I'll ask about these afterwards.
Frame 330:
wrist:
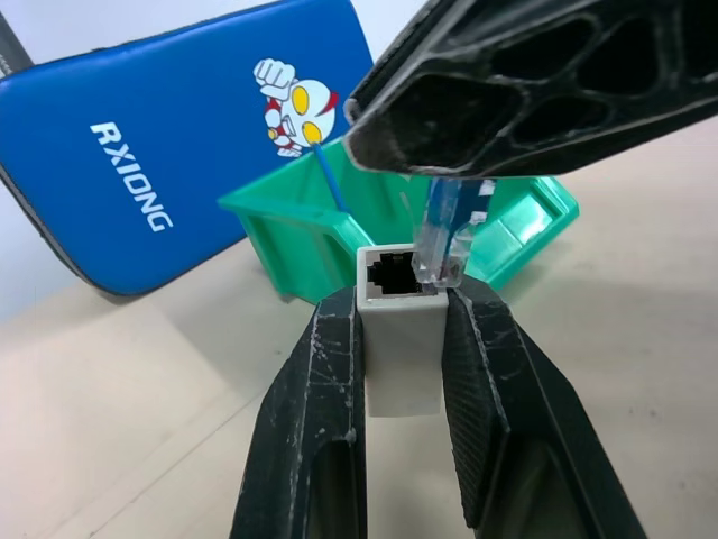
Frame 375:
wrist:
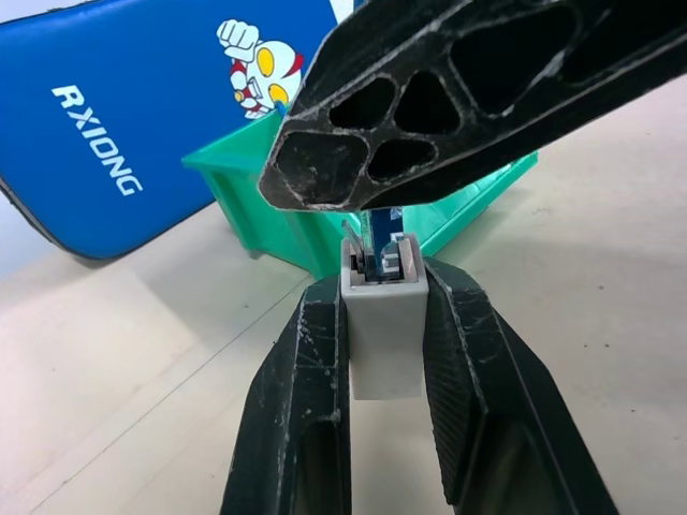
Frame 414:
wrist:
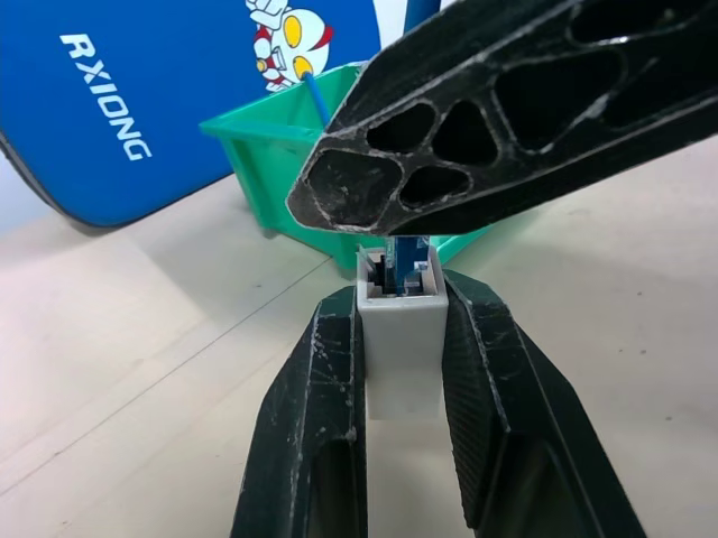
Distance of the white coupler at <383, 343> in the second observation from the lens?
88mm, roughly.

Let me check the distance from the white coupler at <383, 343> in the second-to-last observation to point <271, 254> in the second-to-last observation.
Around 194mm, point to point.

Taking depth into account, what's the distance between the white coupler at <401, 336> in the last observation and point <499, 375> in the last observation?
24mm or so.

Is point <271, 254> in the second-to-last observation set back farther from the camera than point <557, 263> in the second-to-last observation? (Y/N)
Y.

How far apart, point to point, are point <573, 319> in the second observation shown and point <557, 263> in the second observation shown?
It's about 36mm.

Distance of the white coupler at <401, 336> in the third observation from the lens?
It's 84mm away.

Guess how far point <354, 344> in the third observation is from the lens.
Estimated at 71mm.

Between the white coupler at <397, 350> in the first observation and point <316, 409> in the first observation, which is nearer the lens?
Pretty sure it's point <316, 409> in the first observation.

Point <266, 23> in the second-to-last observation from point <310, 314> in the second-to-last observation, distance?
About 403mm apart.

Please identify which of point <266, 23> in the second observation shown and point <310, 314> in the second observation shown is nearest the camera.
Point <310, 314> in the second observation shown, I think.

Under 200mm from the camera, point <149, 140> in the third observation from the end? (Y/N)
N.

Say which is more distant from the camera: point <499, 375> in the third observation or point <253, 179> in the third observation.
The farther one is point <253, 179> in the third observation.

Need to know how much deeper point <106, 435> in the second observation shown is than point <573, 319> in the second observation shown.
Roughly 31mm.

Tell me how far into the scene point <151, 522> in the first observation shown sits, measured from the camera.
Looks like 168mm.

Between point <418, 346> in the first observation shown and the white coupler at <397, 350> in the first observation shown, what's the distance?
Somewhere around 4mm.

